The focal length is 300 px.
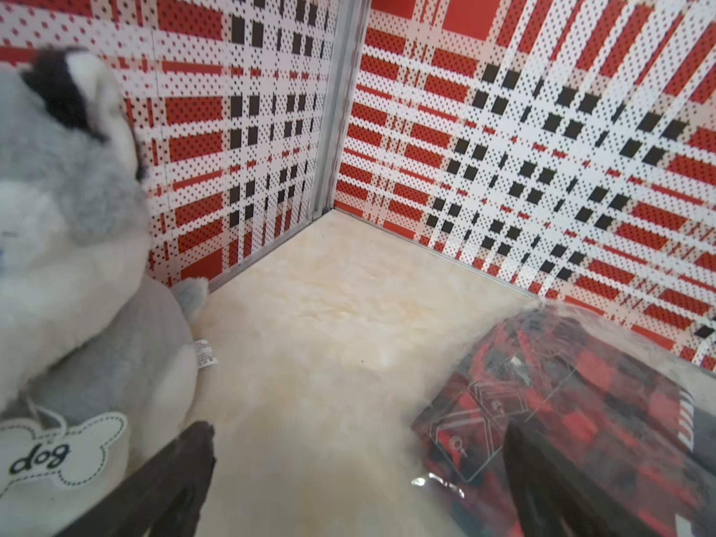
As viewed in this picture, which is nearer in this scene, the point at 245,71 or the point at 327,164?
the point at 245,71

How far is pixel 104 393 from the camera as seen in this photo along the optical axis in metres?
0.14

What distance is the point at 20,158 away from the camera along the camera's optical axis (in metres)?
0.09

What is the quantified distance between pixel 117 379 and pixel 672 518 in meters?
0.40

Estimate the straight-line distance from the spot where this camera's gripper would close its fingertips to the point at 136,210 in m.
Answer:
0.12

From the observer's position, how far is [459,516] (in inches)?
8.92

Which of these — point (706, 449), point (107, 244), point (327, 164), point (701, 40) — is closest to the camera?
point (107, 244)

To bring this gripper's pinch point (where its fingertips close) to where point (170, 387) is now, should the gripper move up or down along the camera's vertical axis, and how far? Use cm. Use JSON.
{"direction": "down", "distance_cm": 2.4}

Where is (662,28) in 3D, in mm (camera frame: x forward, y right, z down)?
(361, 365, -270)

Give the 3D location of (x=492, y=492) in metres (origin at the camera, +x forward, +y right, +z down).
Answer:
(0.227, 0.100, 0.156)

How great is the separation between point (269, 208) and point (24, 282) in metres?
0.41

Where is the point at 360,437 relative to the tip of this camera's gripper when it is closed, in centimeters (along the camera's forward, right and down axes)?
(16.0, 0.3, 8.4)

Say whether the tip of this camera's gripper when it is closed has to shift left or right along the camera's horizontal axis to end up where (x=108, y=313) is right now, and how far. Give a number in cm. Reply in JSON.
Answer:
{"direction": "left", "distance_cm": 10.3}

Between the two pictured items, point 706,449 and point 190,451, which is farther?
point 706,449

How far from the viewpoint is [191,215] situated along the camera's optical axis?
34.2cm

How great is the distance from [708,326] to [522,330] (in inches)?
14.84

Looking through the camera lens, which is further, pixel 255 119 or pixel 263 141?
pixel 263 141

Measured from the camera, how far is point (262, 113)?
382 millimetres

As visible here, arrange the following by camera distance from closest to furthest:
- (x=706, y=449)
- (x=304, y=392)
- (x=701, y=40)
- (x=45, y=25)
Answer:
(x=45, y=25) → (x=304, y=392) → (x=706, y=449) → (x=701, y=40)

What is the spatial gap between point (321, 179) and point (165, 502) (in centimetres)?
55.1

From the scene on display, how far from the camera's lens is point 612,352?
15.08 inches

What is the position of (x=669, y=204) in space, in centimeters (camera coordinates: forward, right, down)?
(43.8, 45.0, -8.7)

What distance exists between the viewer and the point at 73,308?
10.6 cm

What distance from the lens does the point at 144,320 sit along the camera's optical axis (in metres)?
0.17

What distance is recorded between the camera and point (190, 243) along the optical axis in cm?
36.0

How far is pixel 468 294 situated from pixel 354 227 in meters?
0.22
